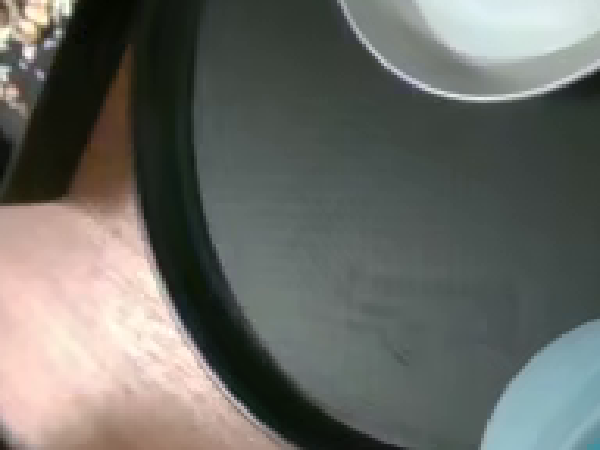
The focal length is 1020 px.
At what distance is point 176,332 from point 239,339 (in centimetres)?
5.0

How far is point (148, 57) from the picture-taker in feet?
1.71

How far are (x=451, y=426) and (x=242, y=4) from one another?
233 millimetres

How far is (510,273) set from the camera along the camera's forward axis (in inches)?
15.44

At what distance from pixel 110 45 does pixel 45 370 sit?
17.9 cm

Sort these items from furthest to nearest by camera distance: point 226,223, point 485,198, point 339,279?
1. point 226,223
2. point 339,279
3. point 485,198

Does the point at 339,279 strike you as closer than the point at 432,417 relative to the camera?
No

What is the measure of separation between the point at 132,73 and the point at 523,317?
24.1cm

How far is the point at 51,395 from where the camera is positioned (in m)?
0.58

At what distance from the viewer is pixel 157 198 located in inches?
20.13

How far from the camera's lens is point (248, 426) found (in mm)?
481

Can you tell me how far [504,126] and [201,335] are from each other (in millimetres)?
174

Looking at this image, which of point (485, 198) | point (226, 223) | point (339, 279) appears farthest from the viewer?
point (226, 223)

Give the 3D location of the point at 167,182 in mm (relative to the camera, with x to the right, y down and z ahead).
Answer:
(-62, -20, 514)

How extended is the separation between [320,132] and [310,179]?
0.02 meters

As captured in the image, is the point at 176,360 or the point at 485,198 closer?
the point at 485,198

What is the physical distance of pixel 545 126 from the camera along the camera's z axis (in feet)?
1.28

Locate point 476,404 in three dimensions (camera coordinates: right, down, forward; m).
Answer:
(0.070, 0.071, 0.395)

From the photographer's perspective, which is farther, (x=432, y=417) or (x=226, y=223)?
(x=226, y=223)

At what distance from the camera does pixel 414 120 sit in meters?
0.43

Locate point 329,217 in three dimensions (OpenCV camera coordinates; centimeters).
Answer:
(1.5, -0.3, 45.6)

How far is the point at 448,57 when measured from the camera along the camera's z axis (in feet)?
1.37

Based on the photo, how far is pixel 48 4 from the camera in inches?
23.67
